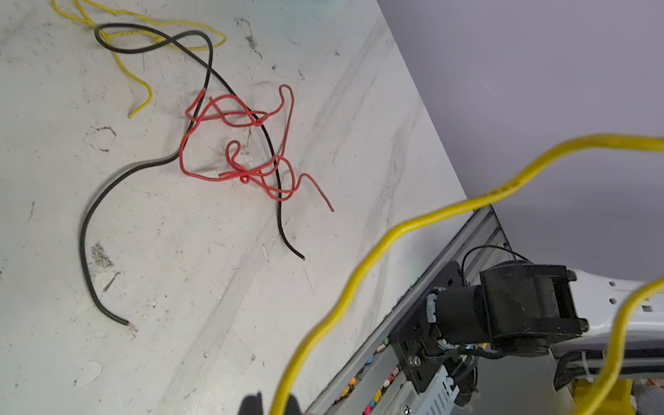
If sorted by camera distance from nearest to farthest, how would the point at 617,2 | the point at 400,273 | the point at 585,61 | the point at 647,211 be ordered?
1. the point at 400,273
2. the point at 617,2
3. the point at 585,61
4. the point at 647,211

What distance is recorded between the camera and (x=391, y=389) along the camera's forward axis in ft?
1.467

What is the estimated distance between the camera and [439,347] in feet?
1.680

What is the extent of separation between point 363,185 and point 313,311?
178mm

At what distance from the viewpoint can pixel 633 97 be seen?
63.8 cm

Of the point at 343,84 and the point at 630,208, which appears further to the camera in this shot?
the point at 630,208

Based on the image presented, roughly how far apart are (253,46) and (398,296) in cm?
32.1

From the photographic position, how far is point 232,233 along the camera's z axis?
0.343 meters

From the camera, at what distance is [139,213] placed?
284 millimetres

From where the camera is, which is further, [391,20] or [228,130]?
[391,20]

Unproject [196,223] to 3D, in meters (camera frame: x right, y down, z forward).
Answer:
(-0.115, 0.012, 0.319)

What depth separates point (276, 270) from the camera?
1.211 feet

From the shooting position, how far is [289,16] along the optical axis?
19.50 inches

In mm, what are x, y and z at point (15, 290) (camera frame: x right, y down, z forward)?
(-191, 47, 214)

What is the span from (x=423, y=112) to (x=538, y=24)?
0.201 meters

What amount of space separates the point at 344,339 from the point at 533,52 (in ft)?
1.758

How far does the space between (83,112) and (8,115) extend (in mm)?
48

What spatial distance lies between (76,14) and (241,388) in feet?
1.012

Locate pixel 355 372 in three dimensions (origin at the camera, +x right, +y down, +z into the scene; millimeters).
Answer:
(20, 155, 414)

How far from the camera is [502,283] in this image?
449 millimetres

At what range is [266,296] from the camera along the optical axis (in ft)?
1.157

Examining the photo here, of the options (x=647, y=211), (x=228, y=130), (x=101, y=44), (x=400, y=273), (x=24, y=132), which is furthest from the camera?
(x=647, y=211)

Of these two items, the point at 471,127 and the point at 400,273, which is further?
the point at 471,127
